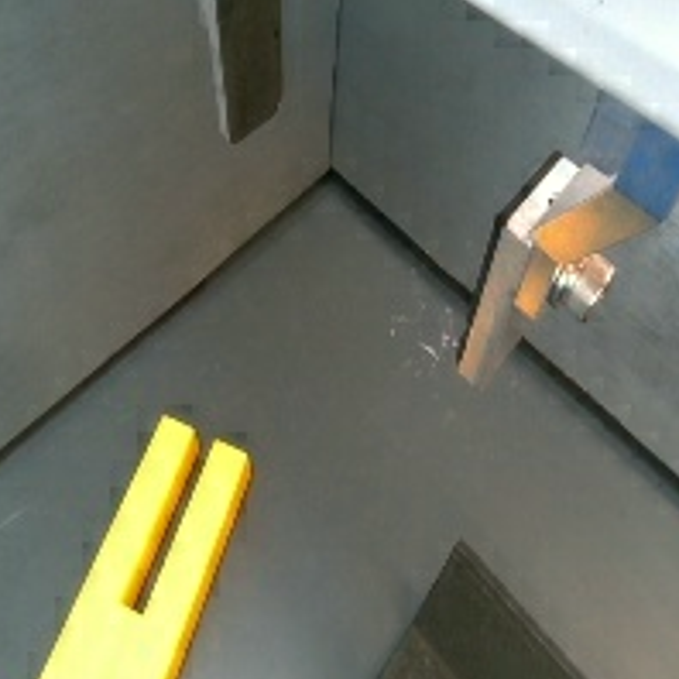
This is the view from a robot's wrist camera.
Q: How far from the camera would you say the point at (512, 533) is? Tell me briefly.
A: 11.6 inches or so.
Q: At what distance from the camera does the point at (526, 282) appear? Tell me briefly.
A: Its depth is about 4.5 inches.
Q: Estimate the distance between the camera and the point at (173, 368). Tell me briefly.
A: Roughly 13.1 inches.
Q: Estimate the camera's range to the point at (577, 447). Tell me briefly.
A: Approximately 12.6 inches.
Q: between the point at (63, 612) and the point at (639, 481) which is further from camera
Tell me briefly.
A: The point at (639, 481), I'd say.
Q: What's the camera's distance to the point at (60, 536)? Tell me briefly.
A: Around 11.1 inches.
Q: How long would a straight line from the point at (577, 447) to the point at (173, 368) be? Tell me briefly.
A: Just about 9.7 inches.
